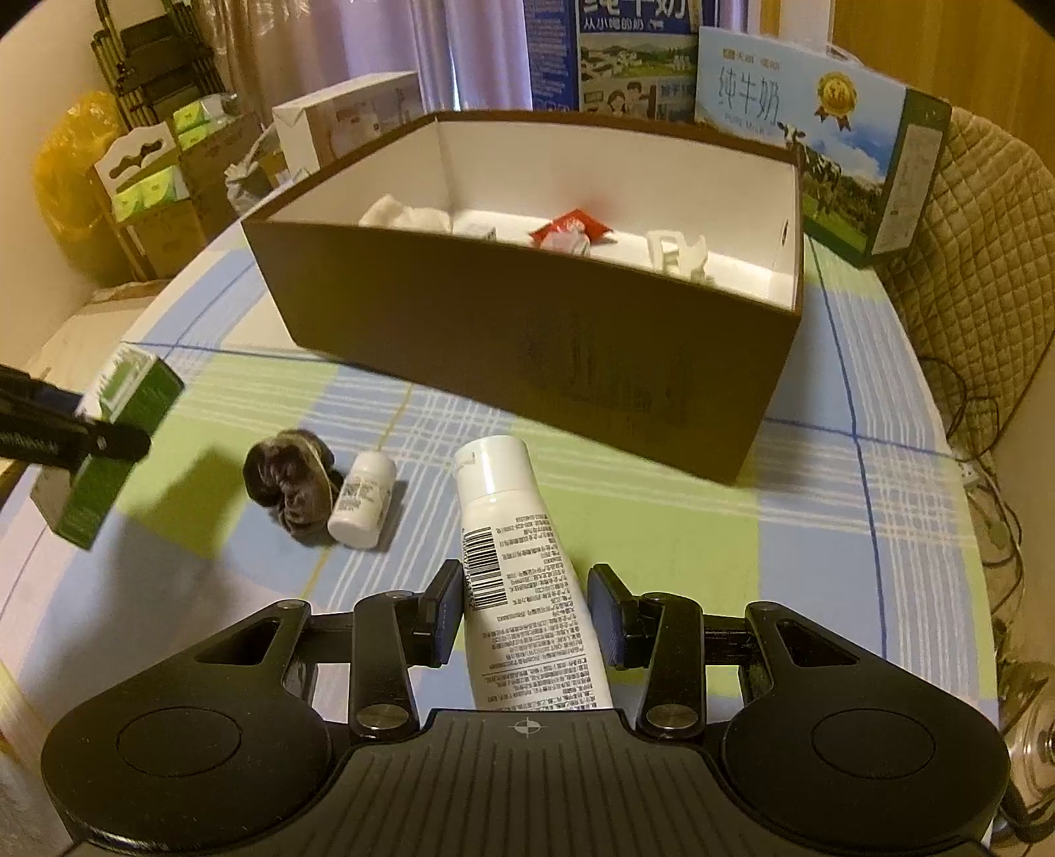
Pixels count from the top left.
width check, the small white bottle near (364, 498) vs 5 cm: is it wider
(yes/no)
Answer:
No
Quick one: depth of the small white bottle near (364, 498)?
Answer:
Roughly 24.1 cm from the viewpoint.
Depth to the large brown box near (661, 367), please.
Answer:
Looks like 21.7 cm.
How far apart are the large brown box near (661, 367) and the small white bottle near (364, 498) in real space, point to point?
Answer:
I get 15.8 cm.
